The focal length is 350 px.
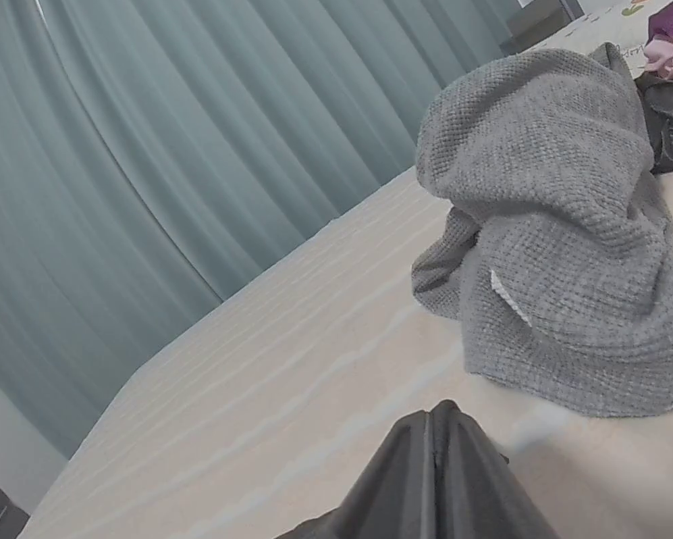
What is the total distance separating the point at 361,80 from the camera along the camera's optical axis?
1187 millimetres

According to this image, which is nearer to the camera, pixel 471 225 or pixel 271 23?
pixel 471 225

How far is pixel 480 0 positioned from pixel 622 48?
1032 mm

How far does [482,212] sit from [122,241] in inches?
61.55

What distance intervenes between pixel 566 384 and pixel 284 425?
0.673 ft

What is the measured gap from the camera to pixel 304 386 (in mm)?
284

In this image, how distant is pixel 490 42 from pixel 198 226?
1391 mm

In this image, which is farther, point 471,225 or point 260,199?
point 260,199

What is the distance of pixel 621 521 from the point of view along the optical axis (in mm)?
68

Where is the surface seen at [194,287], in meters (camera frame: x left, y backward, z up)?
(0.581, -1.439, -0.077)

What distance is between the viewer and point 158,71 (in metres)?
1.191

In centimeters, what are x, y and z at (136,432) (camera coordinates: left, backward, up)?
(32.7, -52.1, -25.7)

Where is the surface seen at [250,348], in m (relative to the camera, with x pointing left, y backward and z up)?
(0.117, -0.473, -0.105)

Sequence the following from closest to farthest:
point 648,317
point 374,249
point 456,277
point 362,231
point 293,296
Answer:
point 648,317 < point 456,277 < point 374,249 < point 293,296 < point 362,231

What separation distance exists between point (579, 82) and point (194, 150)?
1361 millimetres

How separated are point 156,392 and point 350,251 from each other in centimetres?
47.4

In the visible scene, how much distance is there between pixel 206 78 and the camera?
3.937ft

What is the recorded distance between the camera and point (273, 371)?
35.6 cm

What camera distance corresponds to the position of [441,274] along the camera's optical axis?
246 millimetres

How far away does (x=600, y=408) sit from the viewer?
0.304 ft

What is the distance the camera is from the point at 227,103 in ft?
4.028

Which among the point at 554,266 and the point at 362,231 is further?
the point at 362,231

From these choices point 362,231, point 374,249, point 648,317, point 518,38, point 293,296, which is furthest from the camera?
point 518,38
